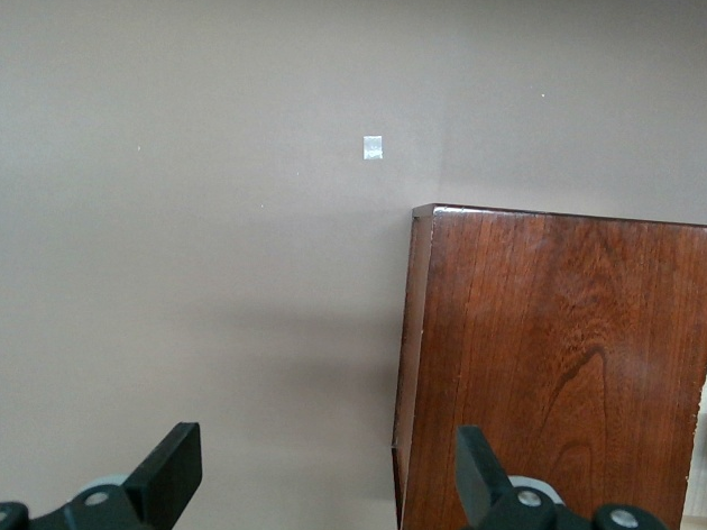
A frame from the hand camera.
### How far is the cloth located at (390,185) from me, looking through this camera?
The camera can't see the cloth from here.

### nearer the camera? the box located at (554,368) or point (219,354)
The box located at (554,368) is closer to the camera.

